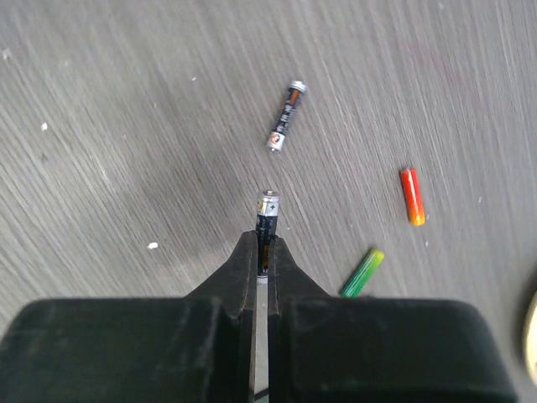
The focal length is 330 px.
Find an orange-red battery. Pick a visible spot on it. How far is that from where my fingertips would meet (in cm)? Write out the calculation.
Where the fingertips would meet: at (263, 241), depth ~ 14.9 cm
Orange-red battery: at (409, 175), depth ~ 23.3 cm
Ahead = object depth - fingertip depth = 23.3 - 14.9 = 8.4 cm
Right of the fingertips ~ 10.2 cm
Down from the fingertips ~ -3.6 cm
Straight-line distance = sqrt(ahead**2 + right**2 + down**2) = sqrt(8.4**2 + 10.2**2 + (-3.6)**2) = 13.7 cm
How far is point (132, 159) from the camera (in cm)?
17.5
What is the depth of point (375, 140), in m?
0.227
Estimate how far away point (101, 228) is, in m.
0.175
